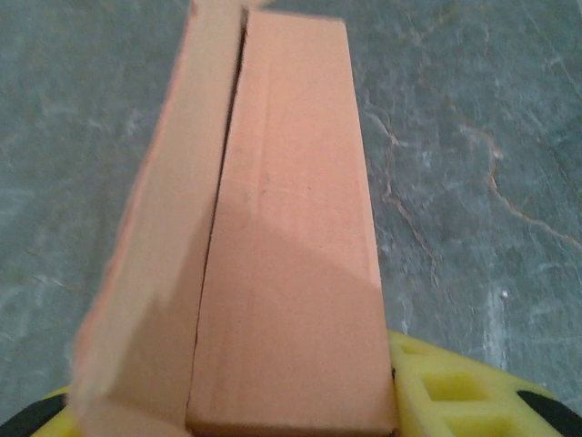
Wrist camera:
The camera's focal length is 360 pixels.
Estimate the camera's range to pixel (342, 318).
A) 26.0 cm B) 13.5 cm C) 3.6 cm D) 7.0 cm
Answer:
D)
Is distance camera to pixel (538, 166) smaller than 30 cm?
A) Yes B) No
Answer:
A)
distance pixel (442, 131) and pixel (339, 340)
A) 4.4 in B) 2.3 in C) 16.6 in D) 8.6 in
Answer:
D)
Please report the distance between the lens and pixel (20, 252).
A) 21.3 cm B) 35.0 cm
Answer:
A)
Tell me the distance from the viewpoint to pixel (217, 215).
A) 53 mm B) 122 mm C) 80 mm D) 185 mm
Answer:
C)
